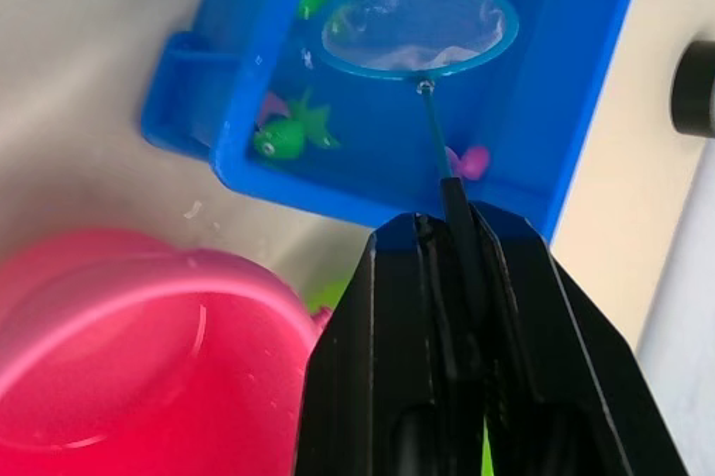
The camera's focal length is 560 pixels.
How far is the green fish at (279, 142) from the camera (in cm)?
23.0
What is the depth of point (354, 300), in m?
0.07
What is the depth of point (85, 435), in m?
0.19
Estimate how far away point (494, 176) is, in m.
0.29
